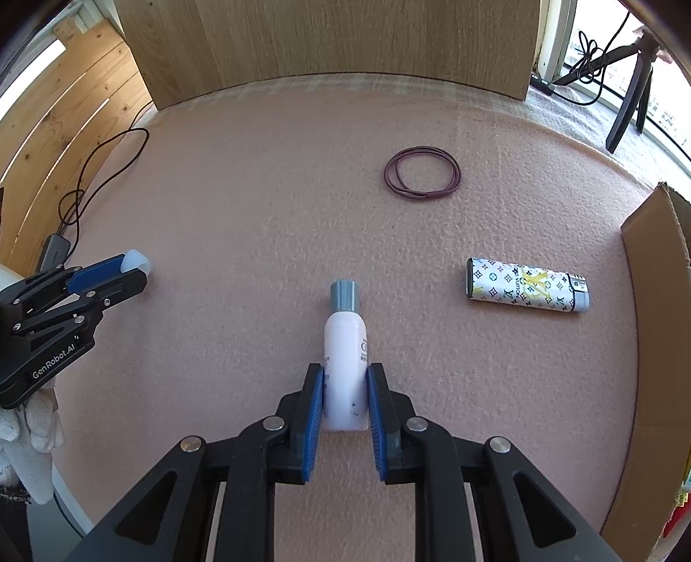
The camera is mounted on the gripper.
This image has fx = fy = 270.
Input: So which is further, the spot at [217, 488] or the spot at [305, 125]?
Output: the spot at [305, 125]
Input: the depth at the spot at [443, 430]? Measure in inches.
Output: approximately 3 inches
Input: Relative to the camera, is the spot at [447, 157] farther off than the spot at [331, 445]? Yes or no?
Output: yes
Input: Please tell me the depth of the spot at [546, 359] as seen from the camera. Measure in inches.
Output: approximately 4 inches
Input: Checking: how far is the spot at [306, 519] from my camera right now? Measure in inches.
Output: approximately 4 inches
